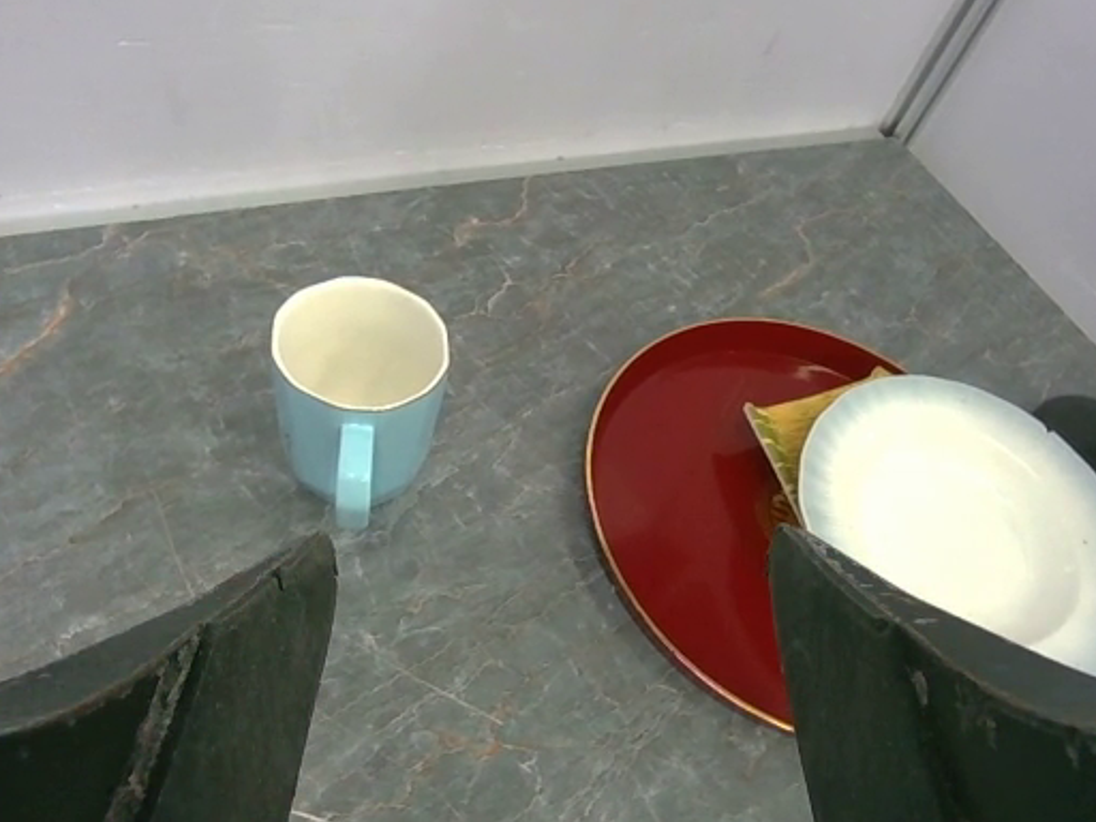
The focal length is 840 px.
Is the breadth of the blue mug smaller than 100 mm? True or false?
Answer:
true
